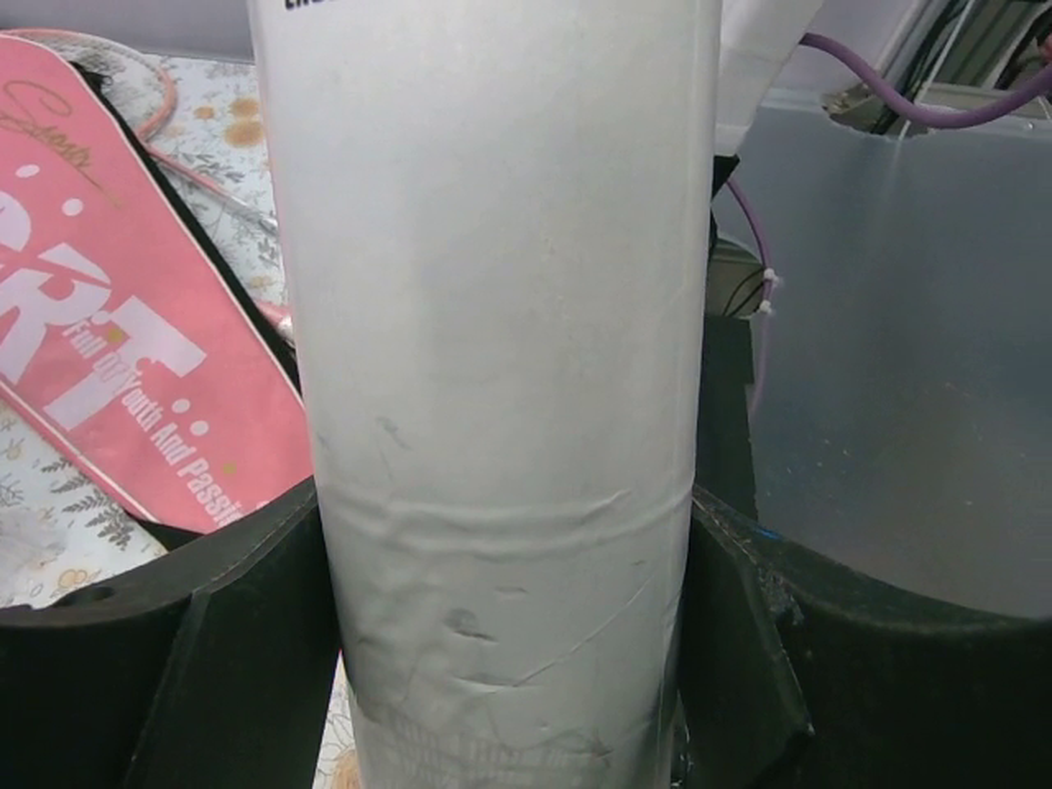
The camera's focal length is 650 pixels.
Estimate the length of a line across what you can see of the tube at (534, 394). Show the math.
Real size ≈ 5.7 cm
Endpoints: (304, 394), (696, 394)
Size in the image = 696 - 304 = 392 px
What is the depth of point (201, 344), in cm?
47.4
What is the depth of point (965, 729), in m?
0.053
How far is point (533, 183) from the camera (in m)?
0.072
